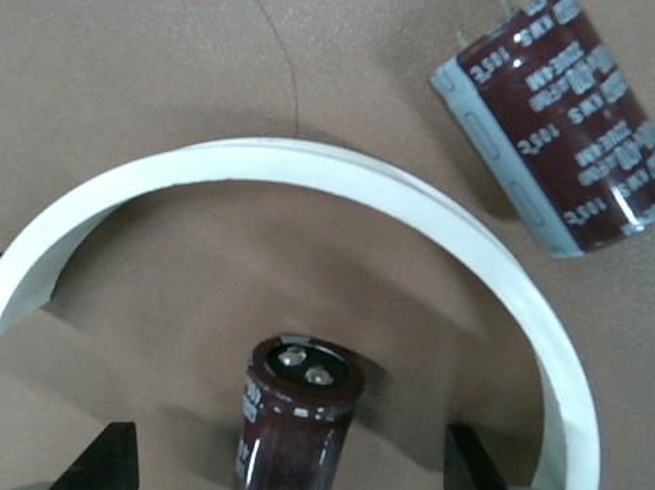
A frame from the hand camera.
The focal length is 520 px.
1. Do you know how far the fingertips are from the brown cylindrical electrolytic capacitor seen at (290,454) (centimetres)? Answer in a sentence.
The straight-line distance between the gripper tips and the brown cylindrical electrolytic capacitor seen at (290,454) is 4.2 centimetres.
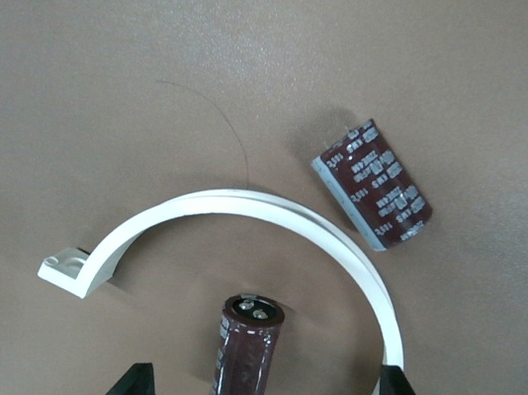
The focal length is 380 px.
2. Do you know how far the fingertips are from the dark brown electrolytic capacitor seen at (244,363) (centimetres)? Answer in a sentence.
The straight-line distance between the gripper tips and the dark brown electrolytic capacitor seen at (244,363) is 1.6 centimetres.
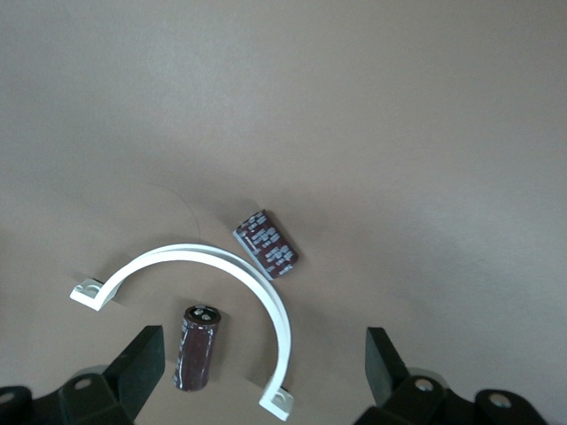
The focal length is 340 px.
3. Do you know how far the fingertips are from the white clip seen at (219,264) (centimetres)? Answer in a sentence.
The straight-line distance between the gripper tips and the white clip seen at (219,264) is 10.3 centimetres.
